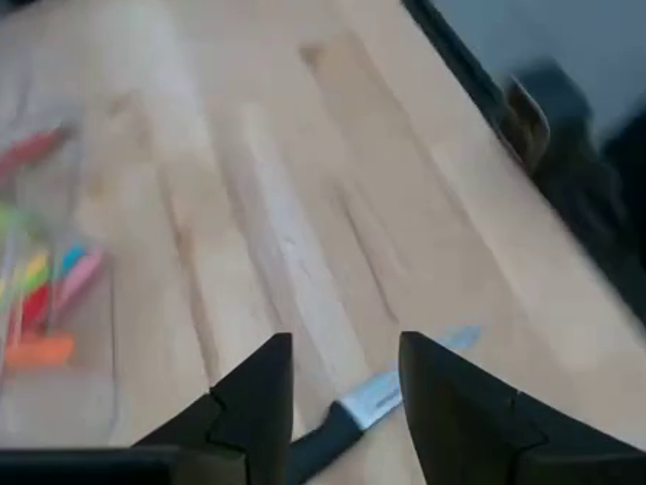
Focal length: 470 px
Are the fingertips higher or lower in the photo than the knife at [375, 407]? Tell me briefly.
The fingertips are higher in the photo.

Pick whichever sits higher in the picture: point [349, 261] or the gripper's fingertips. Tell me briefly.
In the picture, point [349, 261] appears higher than the gripper's fingertips.

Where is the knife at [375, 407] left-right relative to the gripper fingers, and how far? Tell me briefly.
0.031 meters to the right, roughly.

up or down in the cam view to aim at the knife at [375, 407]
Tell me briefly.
In the picture, down.

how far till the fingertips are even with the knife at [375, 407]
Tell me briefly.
Roughly 0.115 meters ahead of the tips.

